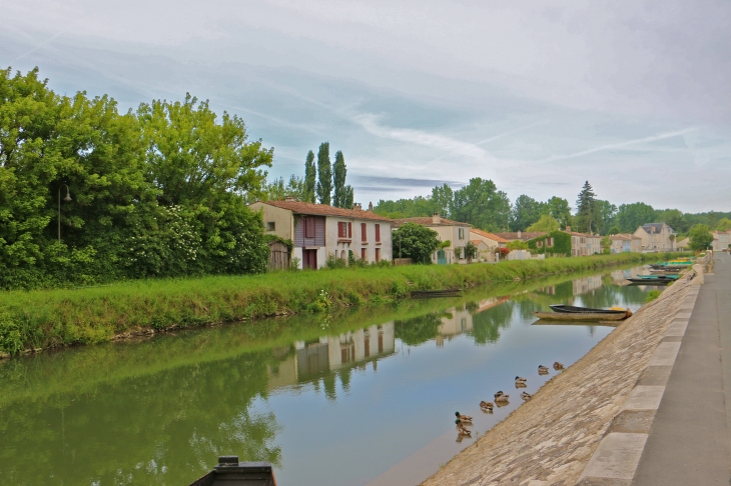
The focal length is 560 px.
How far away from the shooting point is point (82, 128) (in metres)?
23.4

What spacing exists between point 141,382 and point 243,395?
11.8 feet

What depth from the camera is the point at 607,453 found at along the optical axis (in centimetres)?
503

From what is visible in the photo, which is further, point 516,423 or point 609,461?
point 516,423

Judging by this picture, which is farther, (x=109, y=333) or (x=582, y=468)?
(x=109, y=333)

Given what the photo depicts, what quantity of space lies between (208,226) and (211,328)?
8054 mm

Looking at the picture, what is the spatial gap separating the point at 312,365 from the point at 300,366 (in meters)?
0.40

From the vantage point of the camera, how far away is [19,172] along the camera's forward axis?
22.3 meters

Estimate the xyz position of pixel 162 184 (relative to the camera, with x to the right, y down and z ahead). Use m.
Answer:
(-11.11, -3.21, 30.56)

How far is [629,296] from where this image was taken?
39.1 m

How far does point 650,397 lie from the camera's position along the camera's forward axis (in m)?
6.84

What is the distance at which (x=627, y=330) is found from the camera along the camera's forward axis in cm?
1923

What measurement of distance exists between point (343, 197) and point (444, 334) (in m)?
40.6

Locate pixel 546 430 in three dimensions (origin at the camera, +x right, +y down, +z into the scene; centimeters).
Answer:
(253, 263, 782)

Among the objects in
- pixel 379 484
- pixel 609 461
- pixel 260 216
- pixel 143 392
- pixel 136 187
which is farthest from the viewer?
pixel 260 216

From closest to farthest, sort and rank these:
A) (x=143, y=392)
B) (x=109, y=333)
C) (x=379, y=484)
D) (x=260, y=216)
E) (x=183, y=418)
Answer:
(x=379, y=484) → (x=183, y=418) → (x=143, y=392) → (x=109, y=333) → (x=260, y=216)

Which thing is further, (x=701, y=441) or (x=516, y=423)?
(x=516, y=423)

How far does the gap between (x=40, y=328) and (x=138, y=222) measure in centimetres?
835

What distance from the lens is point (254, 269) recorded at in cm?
3300

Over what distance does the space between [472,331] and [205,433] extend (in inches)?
603

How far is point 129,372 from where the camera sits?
17.1 metres

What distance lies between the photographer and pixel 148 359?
1886cm

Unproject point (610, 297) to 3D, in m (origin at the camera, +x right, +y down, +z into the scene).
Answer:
(17.12, 3.82, 39.00)
